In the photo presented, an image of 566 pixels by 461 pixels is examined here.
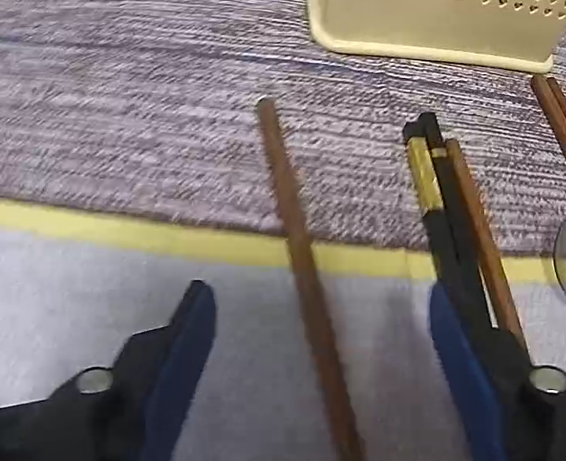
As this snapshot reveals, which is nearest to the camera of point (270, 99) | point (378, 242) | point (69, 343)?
point (69, 343)

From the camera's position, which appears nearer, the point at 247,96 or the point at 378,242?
the point at 378,242

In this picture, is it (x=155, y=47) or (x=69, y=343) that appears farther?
(x=155, y=47)

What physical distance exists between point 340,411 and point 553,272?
9.4 cm

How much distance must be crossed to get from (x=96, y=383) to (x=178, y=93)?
0.437ft

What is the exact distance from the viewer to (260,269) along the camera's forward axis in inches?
5.97

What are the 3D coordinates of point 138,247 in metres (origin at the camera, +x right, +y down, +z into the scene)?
(-0.046, 0.006, 0.151)

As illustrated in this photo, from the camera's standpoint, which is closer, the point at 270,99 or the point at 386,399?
the point at 386,399

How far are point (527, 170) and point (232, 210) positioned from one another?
4.78 inches

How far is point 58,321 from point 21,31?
5.86 inches

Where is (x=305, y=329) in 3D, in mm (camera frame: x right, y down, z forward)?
(7, 30, 143)

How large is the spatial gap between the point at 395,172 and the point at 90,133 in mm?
116

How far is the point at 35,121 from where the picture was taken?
17.1 centimetres

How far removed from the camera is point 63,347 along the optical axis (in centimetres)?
13.2

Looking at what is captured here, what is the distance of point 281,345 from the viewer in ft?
0.460

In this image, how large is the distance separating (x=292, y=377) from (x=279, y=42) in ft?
0.475

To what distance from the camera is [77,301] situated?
14.0 centimetres

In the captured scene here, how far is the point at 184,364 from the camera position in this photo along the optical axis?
0.098 metres

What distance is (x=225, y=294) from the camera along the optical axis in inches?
5.77

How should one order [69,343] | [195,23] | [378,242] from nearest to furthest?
[69,343]
[378,242]
[195,23]

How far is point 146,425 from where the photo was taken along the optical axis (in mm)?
75

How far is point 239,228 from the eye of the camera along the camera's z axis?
158 mm

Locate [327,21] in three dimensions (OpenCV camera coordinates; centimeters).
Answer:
(1.9, -9.2, 19.8)
